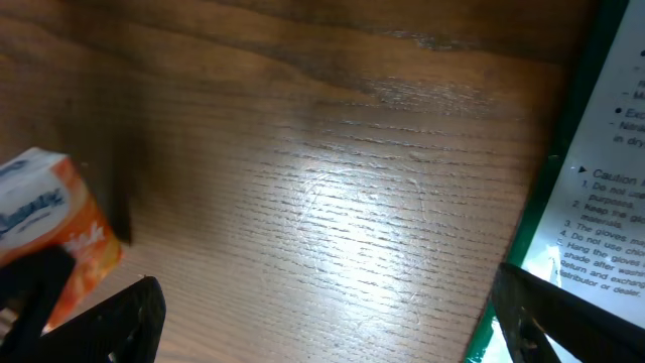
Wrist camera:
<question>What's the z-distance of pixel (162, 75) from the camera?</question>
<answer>I'd say 0.147 meters.</answer>
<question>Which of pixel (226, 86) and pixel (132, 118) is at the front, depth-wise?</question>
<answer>Pixel (226, 86) sits closer.</answer>
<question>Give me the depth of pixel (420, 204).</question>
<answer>Depth: 0.131 meters.</answer>
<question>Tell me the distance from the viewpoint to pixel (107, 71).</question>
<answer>Somewhere near 0.156 meters.</answer>
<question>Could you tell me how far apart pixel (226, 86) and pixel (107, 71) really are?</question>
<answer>They're about 0.066 meters apart.</answer>
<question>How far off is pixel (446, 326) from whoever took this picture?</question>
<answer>It's 0.147 meters away.</answer>
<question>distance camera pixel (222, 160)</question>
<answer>The depth is 0.154 meters.</answer>
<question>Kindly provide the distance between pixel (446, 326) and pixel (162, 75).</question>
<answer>Around 0.172 meters, point to point.</answer>
